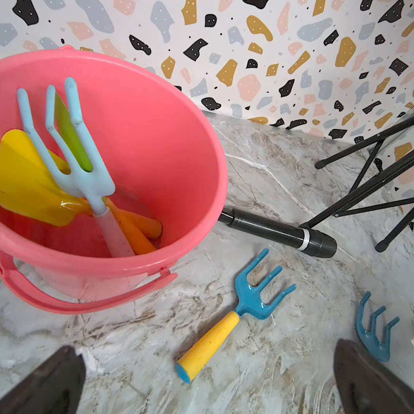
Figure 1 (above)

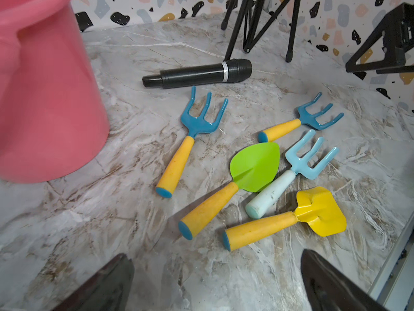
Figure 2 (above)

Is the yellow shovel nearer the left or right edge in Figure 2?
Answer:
Right
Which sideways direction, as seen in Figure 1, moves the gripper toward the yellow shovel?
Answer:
Left
